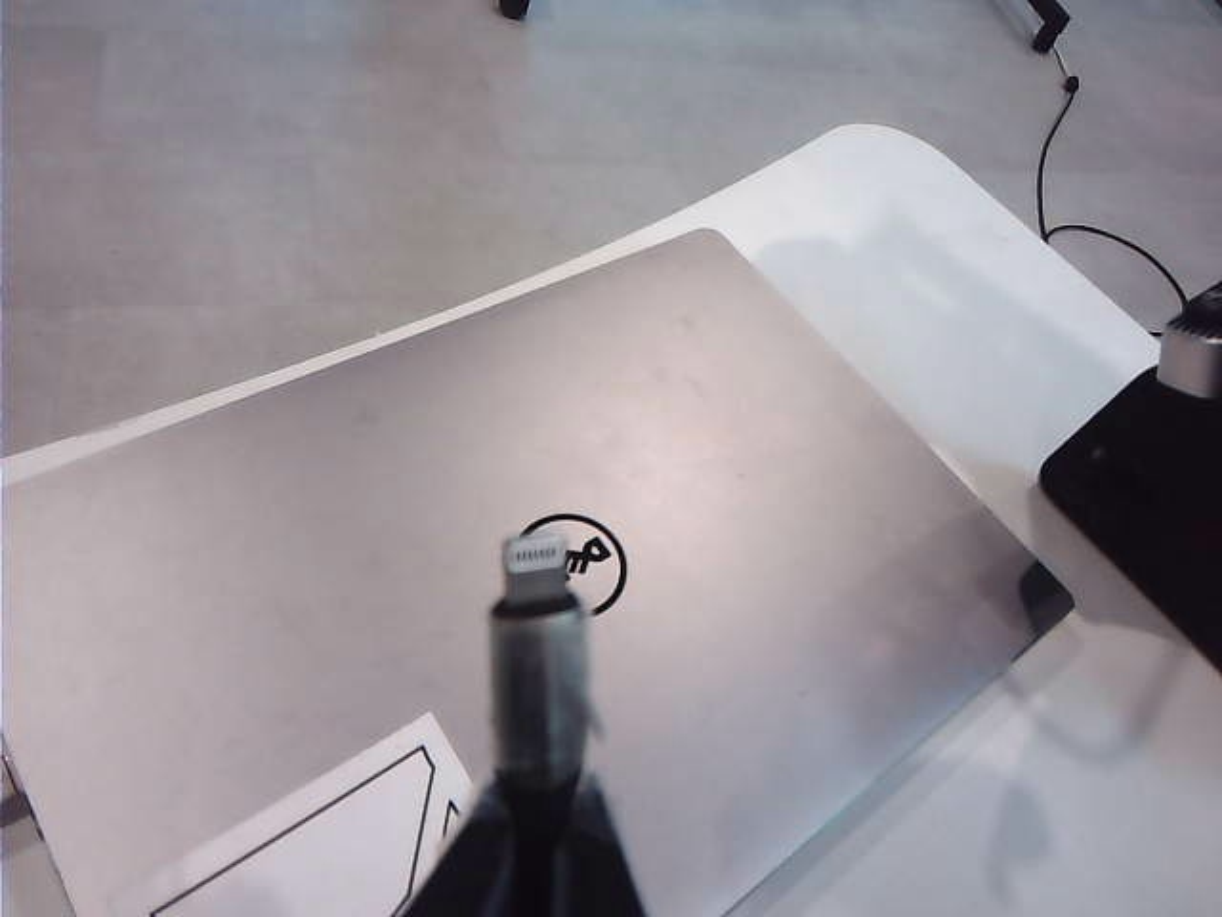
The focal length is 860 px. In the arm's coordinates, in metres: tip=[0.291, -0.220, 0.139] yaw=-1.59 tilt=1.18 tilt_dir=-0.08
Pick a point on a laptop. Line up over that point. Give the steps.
Laptop: pixel (252, 587)
Spot straight below the gripper: (542, 808)
Offset right in the image ~ -0.085 m
Offset up in the image ~ 0.106 m
Image right, in the arm's axes = (cos(yaw), sin(yaw)) = (cos(-1.59), sin(-1.59)) = (-0.019, -1.000)
Image up, in the arm's axes = (-sin(yaw), cos(yaw)) = (1.000, -0.019)
Move = offset right * image right + offset up * image up = -0.085 * (-0.019, -1.000) + 0.106 * (1.000, -0.019) = (0.108, 0.083) m
Target = tip + move = (0.291, -0.220) + (0.108, 0.083) = (0.399, -0.137) m
Length of the move = sqrt(0.108**2 + 0.083**2) = 0.136 m
Lined up before the move (within 0.02 m)? 0.136 >= 0.02, so no
